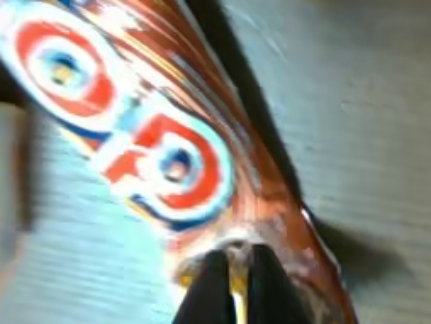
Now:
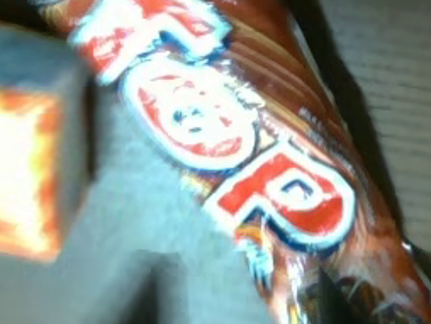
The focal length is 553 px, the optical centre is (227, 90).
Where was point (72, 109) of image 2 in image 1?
[2, 167]
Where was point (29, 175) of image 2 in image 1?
out of view
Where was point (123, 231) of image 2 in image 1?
[62, 277]
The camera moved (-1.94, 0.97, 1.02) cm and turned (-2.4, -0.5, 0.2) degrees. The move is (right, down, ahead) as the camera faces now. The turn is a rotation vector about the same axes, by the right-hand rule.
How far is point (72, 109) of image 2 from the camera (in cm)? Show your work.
In image 1: (2, 167)
Lens distortion: small
With the camera's turn undone = (2, 167) rotated by (2.4, 0.5, -0.2) degrees = (9, 144)
Parallax in x = 9 - 72 = -63 px
Pixels from centre = 9 - 227 = -218 px
Depth = (focal length × move right - pixels from centre × move ahead) / parallax = (553 × (-1.94) - (-218) × 1.02) / (-63) = (-1072.82 - (-222.36)) / (-63) = -850.46 / (-63) = 13.5 cm
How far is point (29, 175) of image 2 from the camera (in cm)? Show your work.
In image 1: out of view, so can't triangulate
Estimated depth ≈ 12.6 cm
